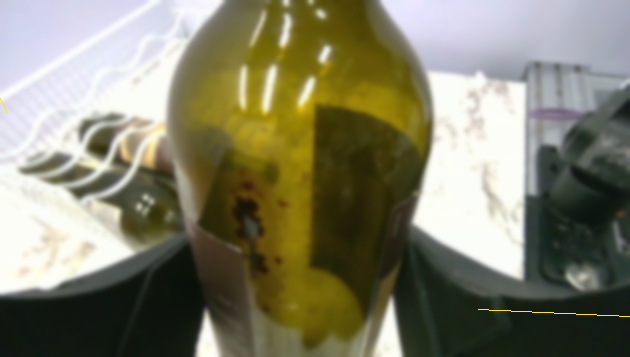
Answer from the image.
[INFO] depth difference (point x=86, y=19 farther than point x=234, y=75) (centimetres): 50.3
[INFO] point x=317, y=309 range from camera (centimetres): 8.8
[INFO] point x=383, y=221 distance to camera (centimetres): 8.1
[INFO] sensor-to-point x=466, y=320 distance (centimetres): 6.9
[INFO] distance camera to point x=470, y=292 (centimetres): 6.8
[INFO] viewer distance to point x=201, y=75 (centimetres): 7.1
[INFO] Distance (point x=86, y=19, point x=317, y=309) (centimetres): 71.4
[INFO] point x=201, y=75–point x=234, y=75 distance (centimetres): 0.9
